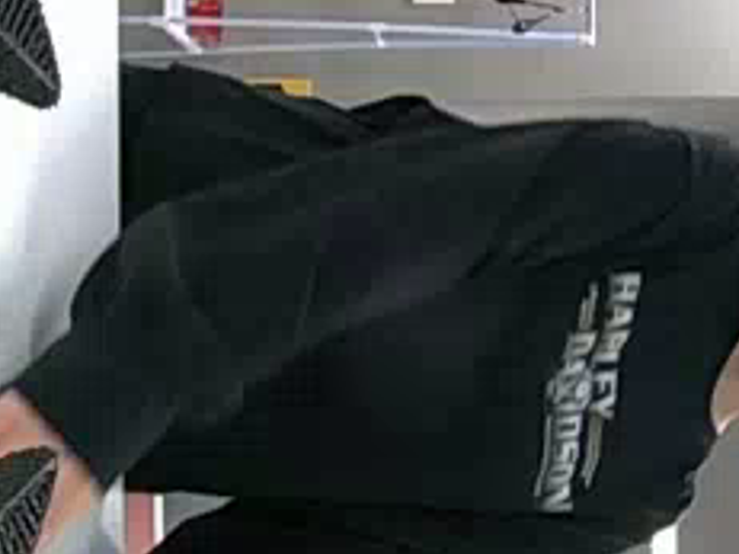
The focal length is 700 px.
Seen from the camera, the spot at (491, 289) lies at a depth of 24 inches.
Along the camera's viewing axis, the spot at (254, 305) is 17 inches out.
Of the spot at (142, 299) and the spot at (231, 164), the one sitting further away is the spot at (231, 164).
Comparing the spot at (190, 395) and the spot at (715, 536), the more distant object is the spot at (715, 536).
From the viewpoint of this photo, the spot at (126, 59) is 81 inches away.
